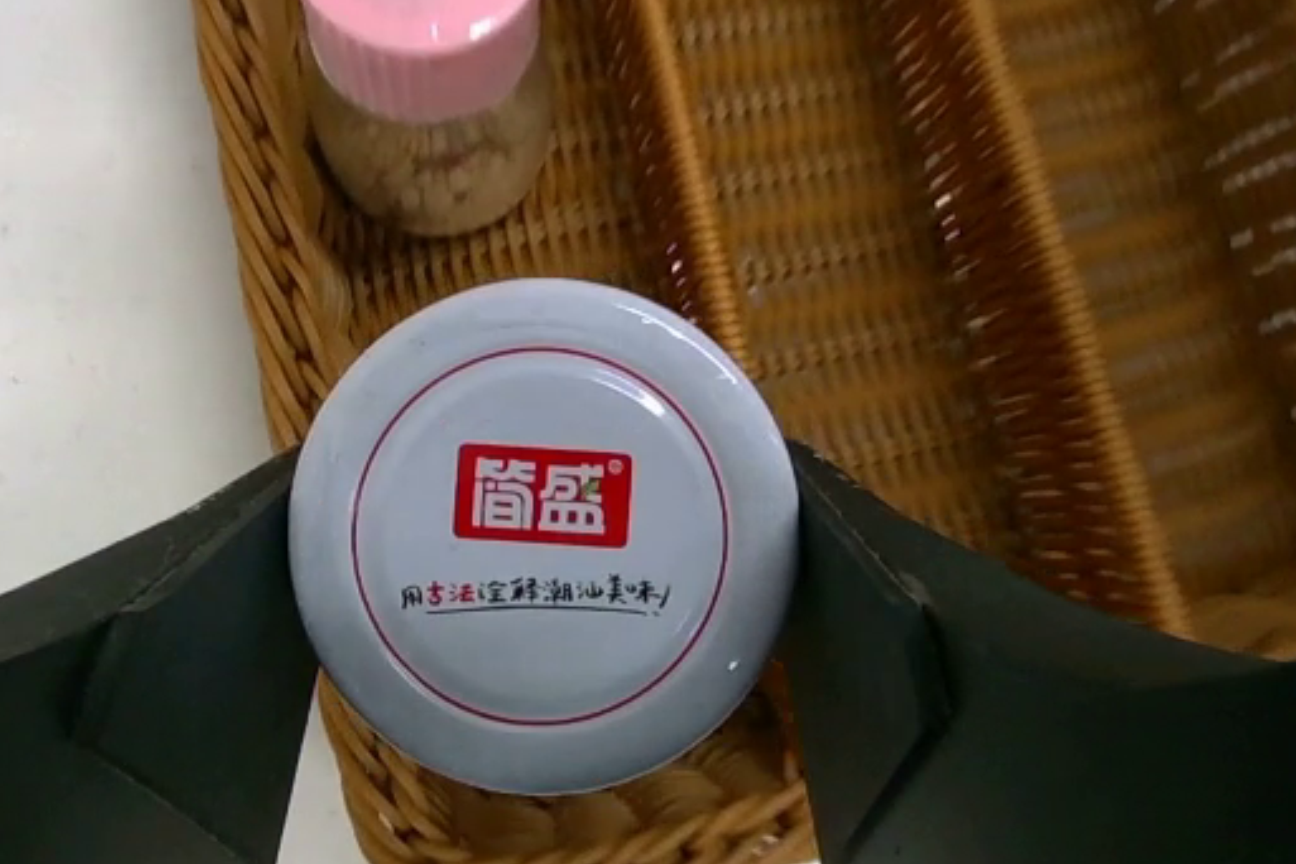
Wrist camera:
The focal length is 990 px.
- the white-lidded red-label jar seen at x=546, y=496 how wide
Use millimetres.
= 60
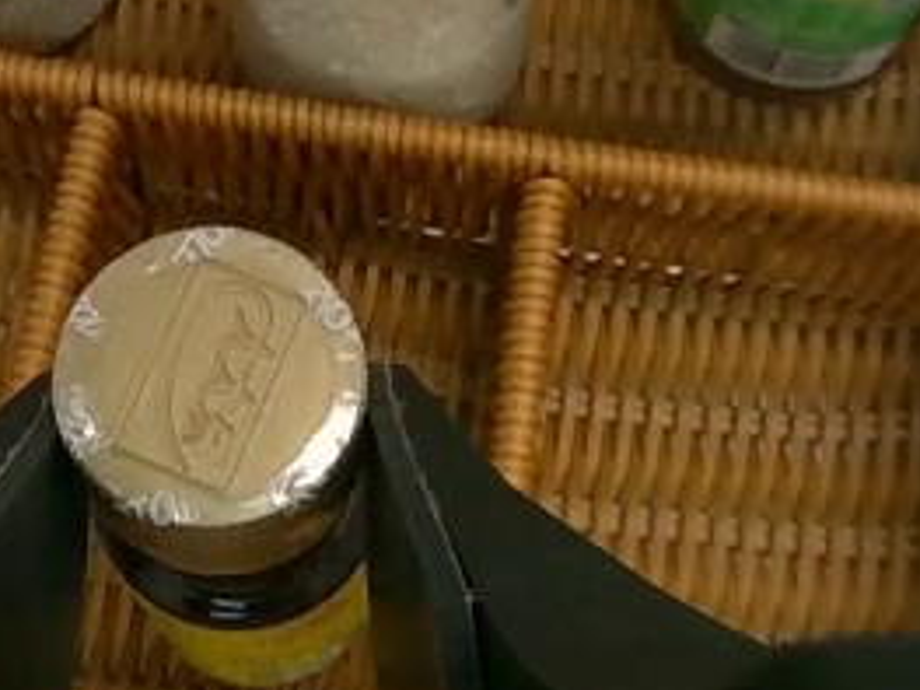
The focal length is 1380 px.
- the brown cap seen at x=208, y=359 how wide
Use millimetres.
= 27
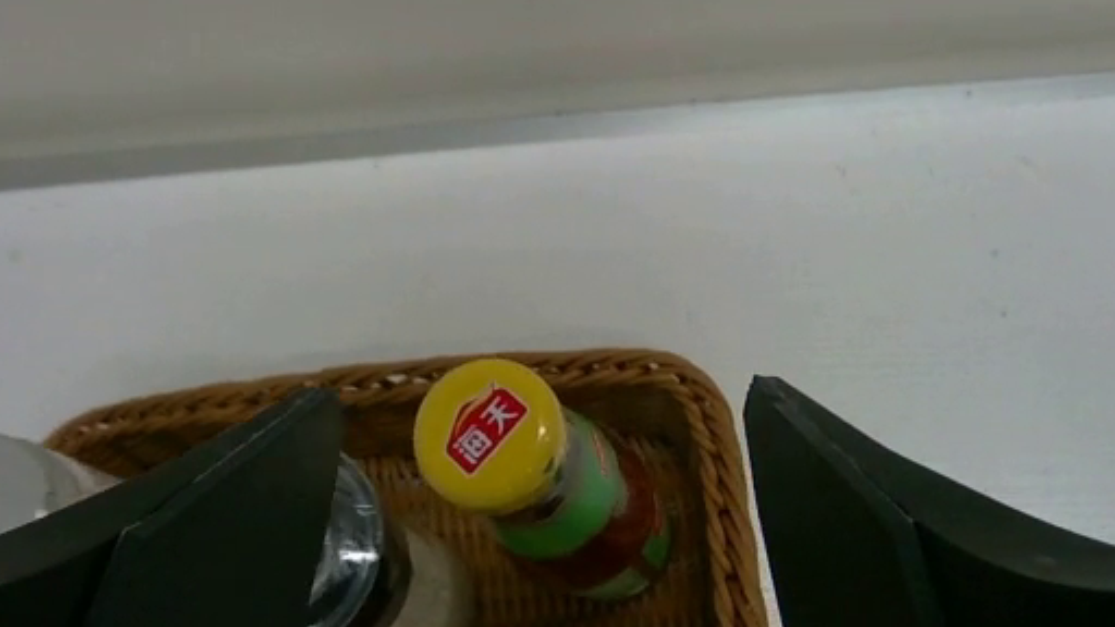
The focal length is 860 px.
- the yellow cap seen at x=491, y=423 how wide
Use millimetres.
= 33
